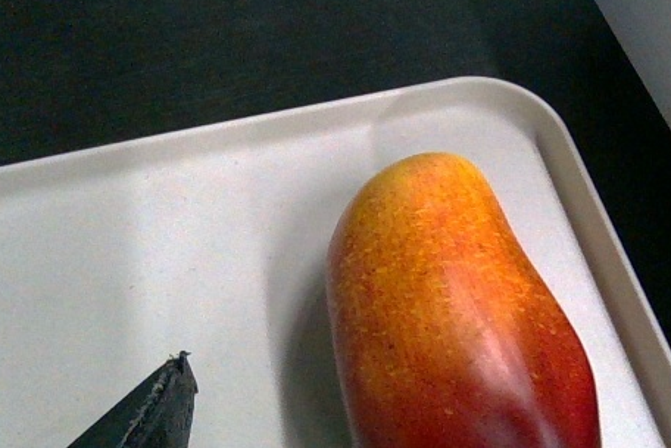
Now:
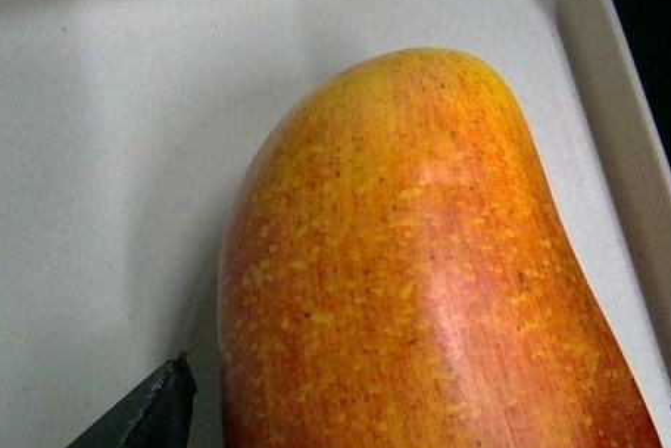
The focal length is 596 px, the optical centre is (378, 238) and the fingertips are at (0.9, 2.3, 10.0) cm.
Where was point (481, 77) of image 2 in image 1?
[458, 161]
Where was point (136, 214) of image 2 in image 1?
[273, 264]
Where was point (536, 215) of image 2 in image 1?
[490, 222]
